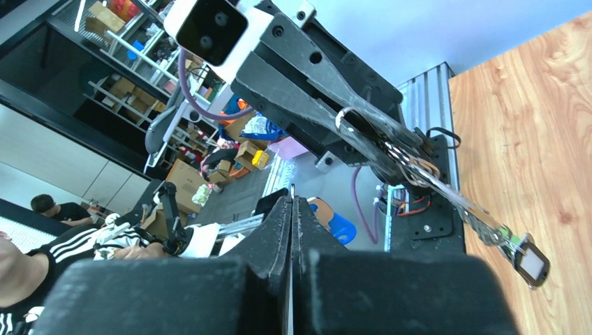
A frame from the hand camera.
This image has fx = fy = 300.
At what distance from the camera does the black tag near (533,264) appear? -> about 170 mm
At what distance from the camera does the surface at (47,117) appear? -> about 3324 mm
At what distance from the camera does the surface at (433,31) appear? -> about 609 mm
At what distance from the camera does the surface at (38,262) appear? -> about 800 mm
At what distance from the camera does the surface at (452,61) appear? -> about 651 mm
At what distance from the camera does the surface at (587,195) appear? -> about 352 mm
